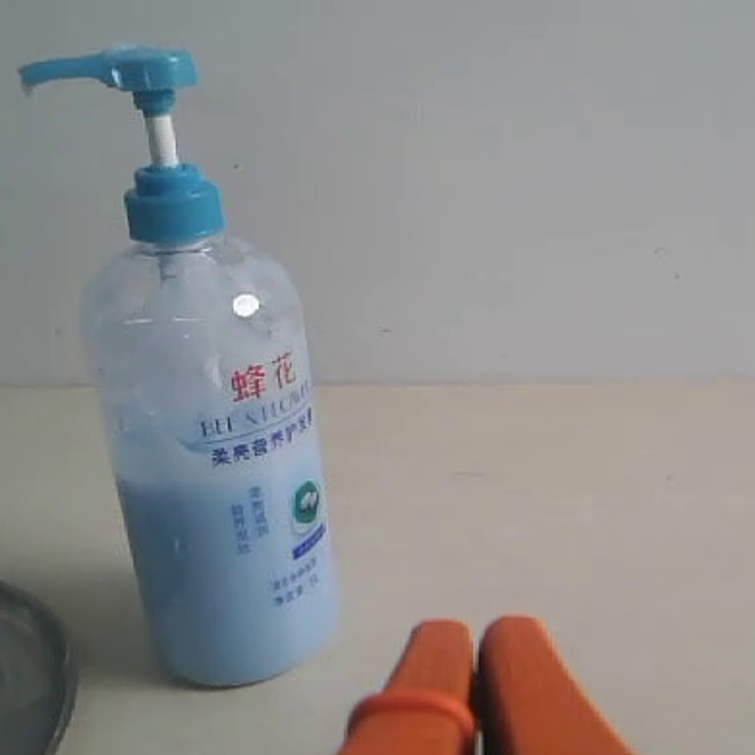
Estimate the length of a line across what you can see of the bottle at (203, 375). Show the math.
Physical size ≈ 25.6 cm
Endpoints: (127, 47), (272, 674)
Size in pixels = √((272 − 127)² + (674 − 47)²) = 644 px
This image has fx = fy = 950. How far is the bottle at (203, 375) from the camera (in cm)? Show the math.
Depth = focal length × physical size ÷ size in pixels = 950 × 25.6 ÷ 644 = 37.8 cm
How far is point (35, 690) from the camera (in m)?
0.419
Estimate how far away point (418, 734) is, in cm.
8.8
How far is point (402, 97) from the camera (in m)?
0.607
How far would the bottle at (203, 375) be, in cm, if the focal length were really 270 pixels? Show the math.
Depth = focal length × physical size ÷ size in pixels = 270 × 25.6 ÷ 644 = 10.7 cm
